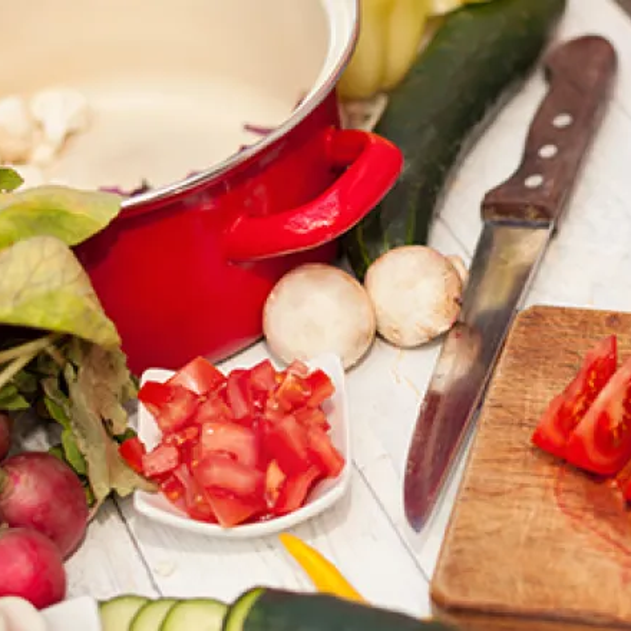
how far away is the chef's knife at pixel (508, 260) from the camera in this shot
No need to be exact.
Answer:
About 0.85m.
Which is further off, the point at (65, 159) or the white bowl at pixel (258, 527)?
Answer:
The point at (65, 159).
In three-dimensional space, how far apart are the chef's knife at pixel (508, 260) and the white bowl at pixel (258, 527)? No need to be exact.
Answer:
About 0.20m.
Say the depth of the point at (617, 175). No need to be exact.
Answer:
About 0.94m.
What distance separates the point at (617, 175) from the point at (88, 432)? No need to be exact.
Answer:
About 0.35m.
How far would I have to move to get from the point at (380, 456) to the point at (65, 159) in a straight line? No need to be exact.
Answer:
About 0.27m.
